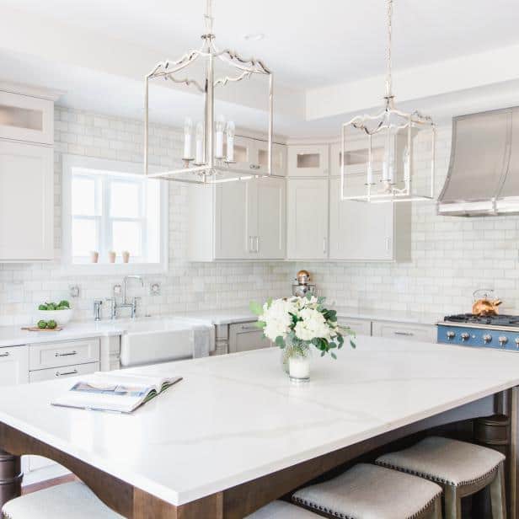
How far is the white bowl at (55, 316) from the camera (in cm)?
462.1
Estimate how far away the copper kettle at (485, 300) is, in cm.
521.5
